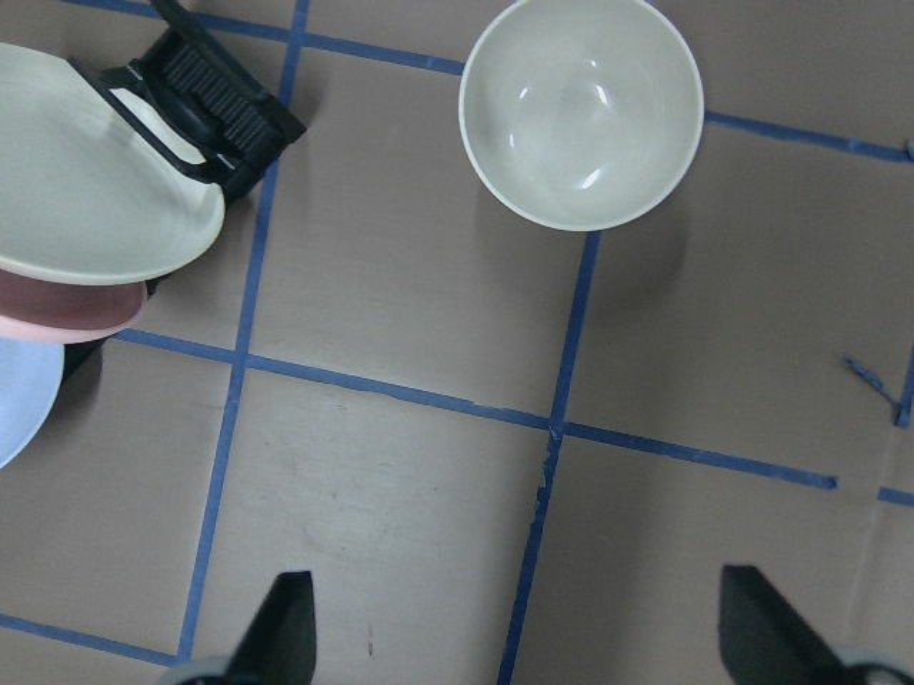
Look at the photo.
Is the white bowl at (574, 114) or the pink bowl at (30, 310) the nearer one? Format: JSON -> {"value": "pink bowl"}
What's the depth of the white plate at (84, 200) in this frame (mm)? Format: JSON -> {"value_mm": 421}
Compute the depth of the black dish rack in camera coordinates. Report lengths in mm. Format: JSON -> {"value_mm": 479}
